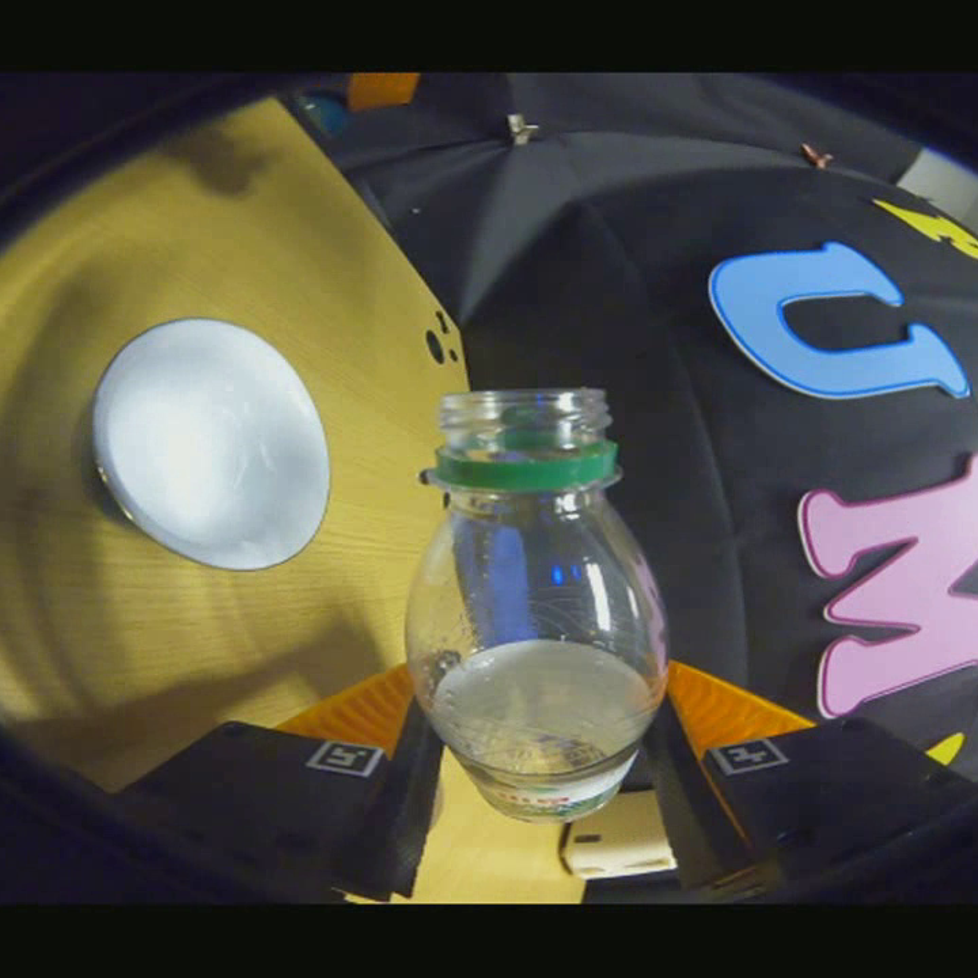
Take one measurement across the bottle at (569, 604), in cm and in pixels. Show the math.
True span ~ 6.0 cm
Endpoints: (408, 608), (661, 603)
Apparent span = sqrt((661 - 408)**2 + (608 - 603)**2) = 253 px
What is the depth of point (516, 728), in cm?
8.6
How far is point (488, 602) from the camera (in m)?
0.084
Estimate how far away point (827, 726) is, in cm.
6.8
